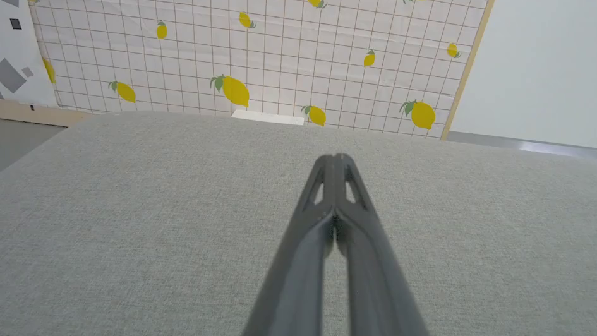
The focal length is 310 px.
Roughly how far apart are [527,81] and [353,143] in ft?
3.319

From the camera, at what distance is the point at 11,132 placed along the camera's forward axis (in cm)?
104.4

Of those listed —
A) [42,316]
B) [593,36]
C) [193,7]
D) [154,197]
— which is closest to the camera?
[42,316]

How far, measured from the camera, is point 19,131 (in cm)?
105.3

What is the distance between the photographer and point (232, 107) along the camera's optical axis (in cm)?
99.4

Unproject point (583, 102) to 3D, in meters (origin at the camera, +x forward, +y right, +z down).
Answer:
(1.072, 1.092, -0.247)

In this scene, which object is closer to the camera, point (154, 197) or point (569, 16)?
point (154, 197)

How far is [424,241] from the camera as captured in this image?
0.280 metres

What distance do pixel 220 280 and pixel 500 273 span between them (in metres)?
0.229

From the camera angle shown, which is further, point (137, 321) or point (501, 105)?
point (501, 105)

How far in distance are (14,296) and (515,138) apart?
4.729 feet

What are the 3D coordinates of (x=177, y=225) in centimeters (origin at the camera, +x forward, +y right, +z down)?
(28.3, -10.5, 5.0)

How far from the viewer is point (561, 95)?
1.064 meters

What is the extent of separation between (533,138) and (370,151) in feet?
3.729

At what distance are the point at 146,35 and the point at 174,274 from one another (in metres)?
0.861

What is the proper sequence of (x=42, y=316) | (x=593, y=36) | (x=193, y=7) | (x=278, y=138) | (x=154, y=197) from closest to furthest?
(x=42, y=316) → (x=154, y=197) → (x=278, y=138) → (x=193, y=7) → (x=593, y=36)

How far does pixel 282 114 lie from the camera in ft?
3.272

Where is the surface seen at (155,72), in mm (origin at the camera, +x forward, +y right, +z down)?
(947, -431, -291)

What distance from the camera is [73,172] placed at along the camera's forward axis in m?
0.338

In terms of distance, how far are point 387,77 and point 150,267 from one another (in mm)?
832

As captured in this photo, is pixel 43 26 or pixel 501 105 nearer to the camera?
pixel 43 26

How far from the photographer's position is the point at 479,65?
3.363 ft

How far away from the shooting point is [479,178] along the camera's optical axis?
37.8 centimetres
